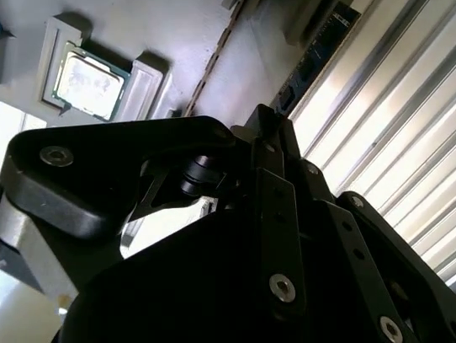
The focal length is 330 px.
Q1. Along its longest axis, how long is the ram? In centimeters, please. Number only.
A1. 5.3

